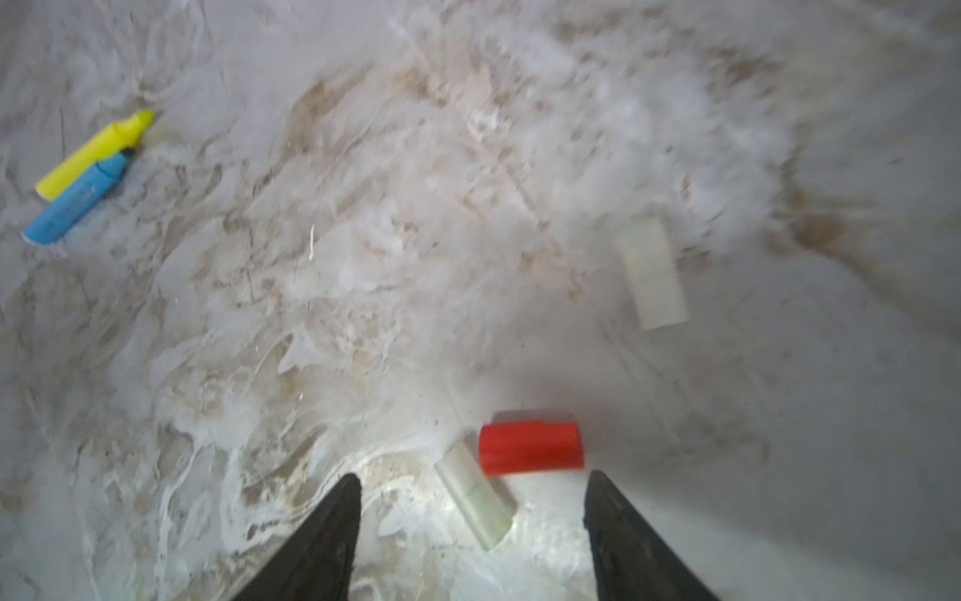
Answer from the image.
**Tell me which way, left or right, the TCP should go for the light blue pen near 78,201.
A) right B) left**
B) left

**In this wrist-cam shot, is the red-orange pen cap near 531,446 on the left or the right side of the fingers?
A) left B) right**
B) right

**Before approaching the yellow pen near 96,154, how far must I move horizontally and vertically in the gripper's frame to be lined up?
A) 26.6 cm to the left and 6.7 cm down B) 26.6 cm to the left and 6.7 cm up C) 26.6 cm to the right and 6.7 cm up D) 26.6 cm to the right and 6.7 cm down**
B) 26.6 cm to the left and 6.7 cm up

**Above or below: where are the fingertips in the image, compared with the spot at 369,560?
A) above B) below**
A) above

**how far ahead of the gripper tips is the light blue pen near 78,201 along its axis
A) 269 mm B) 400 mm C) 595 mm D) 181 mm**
D) 181 mm

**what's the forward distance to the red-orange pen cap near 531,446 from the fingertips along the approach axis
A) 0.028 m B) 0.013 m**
A) 0.028 m

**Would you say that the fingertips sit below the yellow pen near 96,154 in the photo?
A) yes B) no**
A) yes

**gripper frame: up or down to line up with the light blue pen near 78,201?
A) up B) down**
A) up

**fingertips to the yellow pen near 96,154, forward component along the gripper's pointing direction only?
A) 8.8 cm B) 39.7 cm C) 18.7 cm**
C) 18.7 cm

